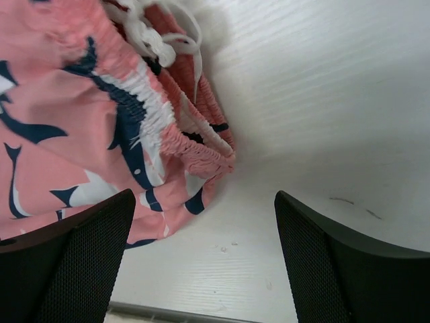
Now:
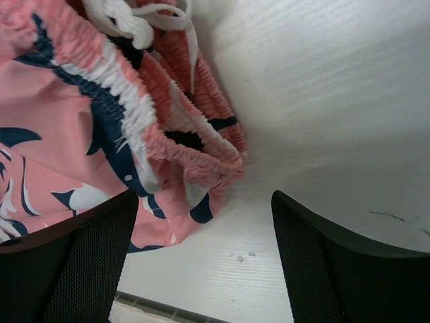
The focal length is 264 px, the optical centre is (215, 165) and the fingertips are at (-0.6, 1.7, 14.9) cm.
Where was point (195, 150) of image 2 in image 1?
[203, 145]
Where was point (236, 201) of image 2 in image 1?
[222, 195]
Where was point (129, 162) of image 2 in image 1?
[139, 158]
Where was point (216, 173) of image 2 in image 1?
[215, 165]
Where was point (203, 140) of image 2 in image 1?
[205, 140]
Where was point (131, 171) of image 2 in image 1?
[140, 165]
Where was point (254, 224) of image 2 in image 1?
[238, 215]
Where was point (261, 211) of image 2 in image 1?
[244, 203]
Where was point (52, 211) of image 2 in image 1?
[43, 211]
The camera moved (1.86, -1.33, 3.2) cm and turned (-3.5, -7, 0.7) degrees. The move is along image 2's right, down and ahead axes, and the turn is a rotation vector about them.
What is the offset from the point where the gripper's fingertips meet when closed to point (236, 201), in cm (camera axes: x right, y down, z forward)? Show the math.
Same point in image 1: (222, 195)
Lens distortion: small
With the camera's turn undone = (222, 195) rotated by (3.5, 7, -0.7) degrees = (255, 179)
Parallax in y = 179 − 201 = -22 px
Pixels from centre = 179 − 165 = 14 px
Depth = (focal length × move down − pixels from centre × move ahead) / parallax = (264 × (-1.33) − 14 × 3.2) / (-22) = (-351.12 − 44.8) / (-22) = -395.92 / (-22) = 18.0 cm
Right of the camera = (x − centre x) × depth / focal length = (236 − 215) × 18.0 / 264 = 1.4 cm
Down from the camera = (y − centre y) × depth / focal length = (201 − 165) × 18.0 / 264 = 2.5 cm
From the fingertips = (right, down, depth) − fingertips = (1.4, 2.5, 18.0) − (-0.6, 1.7, 14.9) = (2.0, 0.8, 3.1) cm
Is that point where the fingertips would close? no
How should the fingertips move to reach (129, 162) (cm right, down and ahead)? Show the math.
Same point in image 1: (139, 158)
Lens distortion: small
With the camera's turn undone = (139, 158) rotated by (3.5, 7, -0.7) degrees = (173, 143)
Parallax in x = 173 − 129 = 44 px
Pixels from centre = 173 − 215 = -42 px
Depth = (focal length × move right − pixels from centre × move ahead) / parallax = (264 × 1.86 − (-42) × 3.2) / 44 = (491.04 − (-134.4)) / 44 = 625.44 / 44 = 14.2 cm
Right of the camera = (x − centre x) × depth / focal length = (129 − 215) × 14.2 / 264 = -4.6 cm
Down from the camera = (y − centre y) × depth / focal length = (162 − 165) × 14.2 / 264 = -0.2 cm
From the fingertips = (right, down, depth) − fingertips = (-4.6, -0.2, 14.2) − (-0.6, 1.7, 14.9) = (-4.0, -1.9, -0.7) cm
Is that point where the fingertips would close? maybe
